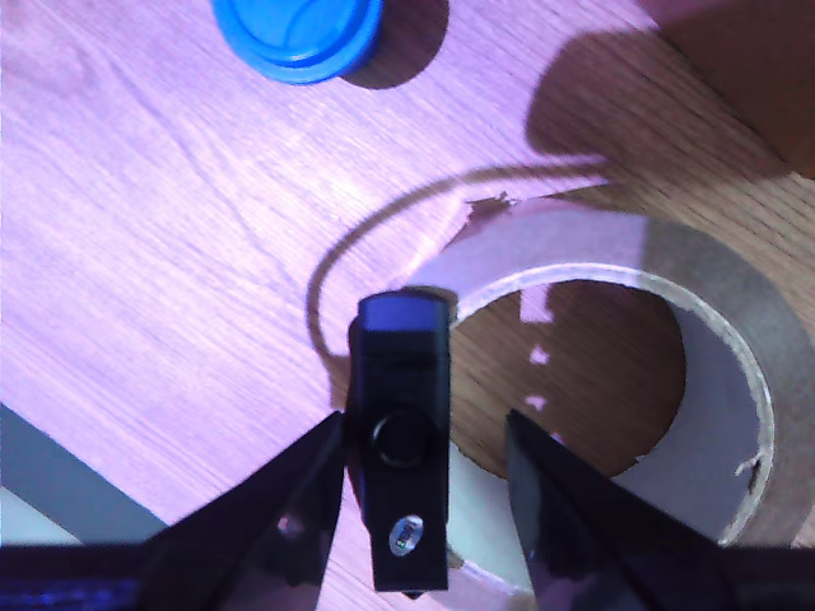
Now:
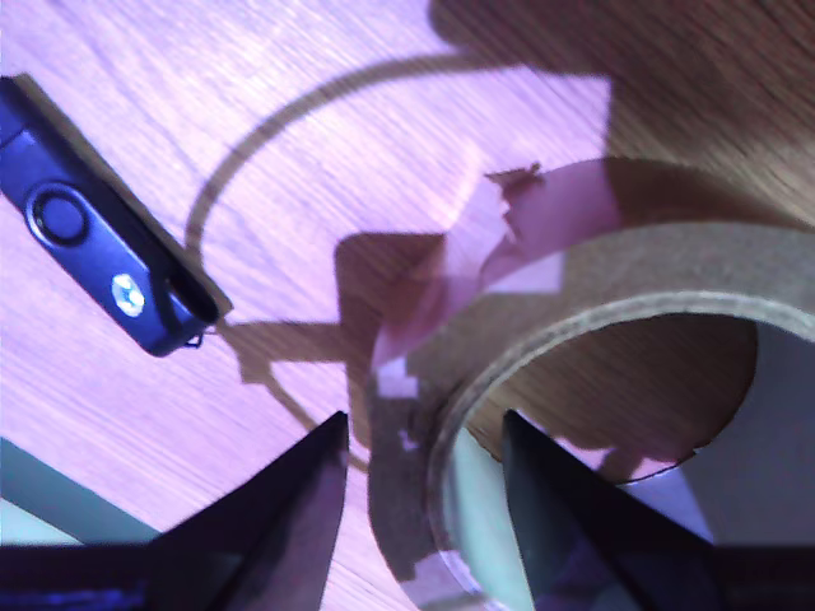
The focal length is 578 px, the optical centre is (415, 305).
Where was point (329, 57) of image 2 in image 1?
[346, 142]
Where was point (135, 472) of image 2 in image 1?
[184, 493]
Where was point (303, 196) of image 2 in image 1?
[328, 244]
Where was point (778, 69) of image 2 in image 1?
[681, 131]
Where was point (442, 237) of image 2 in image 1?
hidden
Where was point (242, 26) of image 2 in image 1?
[285, 123]
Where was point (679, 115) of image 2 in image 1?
[609, 169]
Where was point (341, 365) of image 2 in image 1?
hidden
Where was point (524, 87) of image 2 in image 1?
[489, 155]
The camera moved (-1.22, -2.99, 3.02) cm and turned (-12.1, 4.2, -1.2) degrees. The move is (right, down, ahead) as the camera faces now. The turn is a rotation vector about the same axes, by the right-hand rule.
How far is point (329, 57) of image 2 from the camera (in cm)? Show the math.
In image 1: (346, 142)
Lens distortion: small
Without the rotation = (346, 142) rotated by (12.1, -4.2, 1.2) degrees = (299, -6)
Shift in y = -6 - 57 = -63 px
Pixels from centre = -6 - 305 = -311 px
Depth = (focal length * move down - pixels from centre * move ahead) / shift = (578 * (-2.99) - (-311) * 3.02) / (-63) = (-1728.22 - (-939.22)) / (-63) = -789 / (-63) = 12.5 cm
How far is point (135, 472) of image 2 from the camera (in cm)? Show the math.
In image 1: (184, 493)
Lens distortion: small
Without the rotation = (184, 493) rotated by (12.1, -4.2, 1.2) degrees = (142, 364)
Shift in y = 364 - 472 = -108 px
Pixels from centre = 364 - 305 = 59 px
Depth = (focal length * move down - pixels from centre * move ahead) / shift = (578 * (-2.99) - 59 * 3.02) / (-108) = (-1728.22 - 178.18) / (-108) = -1906.4 / (-108) = 17.7 cm
